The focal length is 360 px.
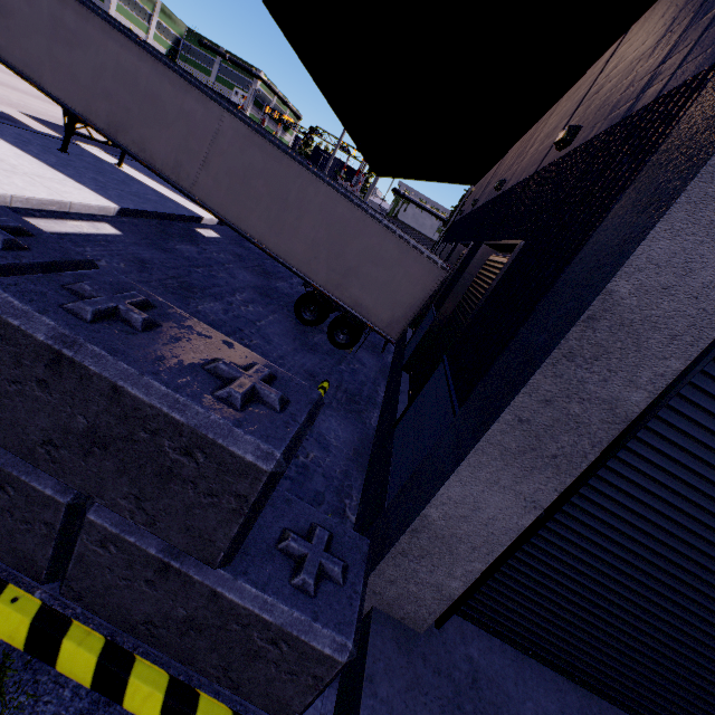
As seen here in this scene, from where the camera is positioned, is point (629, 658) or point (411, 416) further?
point (411, 416)

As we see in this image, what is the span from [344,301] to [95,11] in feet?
33.3

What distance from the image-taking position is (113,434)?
199 centimetres

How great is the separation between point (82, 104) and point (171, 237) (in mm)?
4284

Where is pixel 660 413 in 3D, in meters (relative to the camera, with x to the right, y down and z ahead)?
(2.24, 0.42, 2.63)

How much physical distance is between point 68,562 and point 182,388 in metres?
1.63

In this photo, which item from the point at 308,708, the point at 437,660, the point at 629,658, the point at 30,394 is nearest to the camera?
the point at 30,394

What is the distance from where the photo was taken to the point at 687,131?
2.20m

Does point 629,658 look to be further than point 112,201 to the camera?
No

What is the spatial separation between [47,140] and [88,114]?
2215mm

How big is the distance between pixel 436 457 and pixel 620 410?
140 cm

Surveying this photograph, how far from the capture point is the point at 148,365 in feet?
6.56

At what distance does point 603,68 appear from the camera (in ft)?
20.8

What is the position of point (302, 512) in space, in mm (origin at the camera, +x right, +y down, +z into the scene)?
(-462, 1292, 2984)

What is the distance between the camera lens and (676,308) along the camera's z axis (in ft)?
6.81

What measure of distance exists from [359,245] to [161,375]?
9052 mm

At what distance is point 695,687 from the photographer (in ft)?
10.9

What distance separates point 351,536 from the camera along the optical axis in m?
3.03

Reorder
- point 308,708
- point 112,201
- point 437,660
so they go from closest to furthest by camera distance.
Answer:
point 308,708, point 437,660, point 112,201

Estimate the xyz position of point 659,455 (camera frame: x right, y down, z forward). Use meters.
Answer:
(2.31, 0.75, 2.73)

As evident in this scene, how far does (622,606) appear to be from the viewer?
3.19 metres

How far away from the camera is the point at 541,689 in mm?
3287
